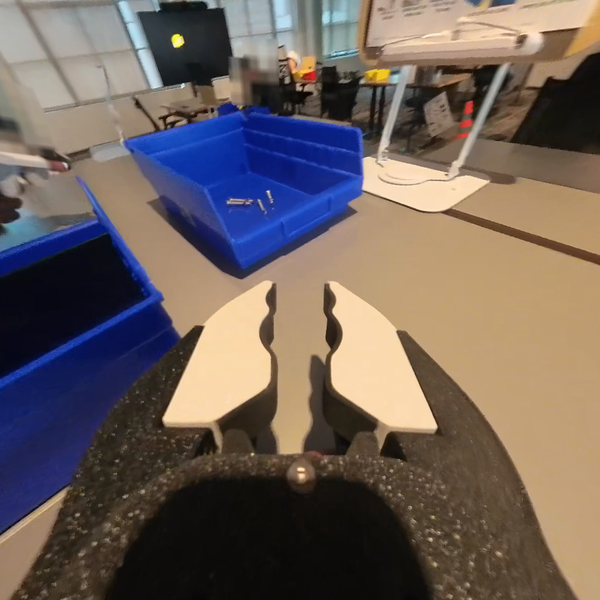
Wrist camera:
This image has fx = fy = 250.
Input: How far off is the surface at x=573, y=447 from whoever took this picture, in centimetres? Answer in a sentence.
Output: The camera is separated from the surface at x=573, y=447 by 15.2 cm.
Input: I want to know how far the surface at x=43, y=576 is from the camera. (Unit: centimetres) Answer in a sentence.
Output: The range from the camera to the surface at x=43, y=576 is 4.0 cm.
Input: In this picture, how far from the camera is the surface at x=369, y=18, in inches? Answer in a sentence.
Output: Along the camera's viewing axis, the surface at x=369, y=18 is 15.7 in out.
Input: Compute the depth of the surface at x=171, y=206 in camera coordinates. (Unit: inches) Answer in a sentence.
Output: The camera is separated from the surface at x=171, y=206 by 15.3 in.
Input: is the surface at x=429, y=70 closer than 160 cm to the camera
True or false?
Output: False.
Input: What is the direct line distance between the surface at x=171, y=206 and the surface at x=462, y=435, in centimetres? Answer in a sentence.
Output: The surface at x=171, y=206 and the surface at x=462, y=435 are 44.2 cm apart.
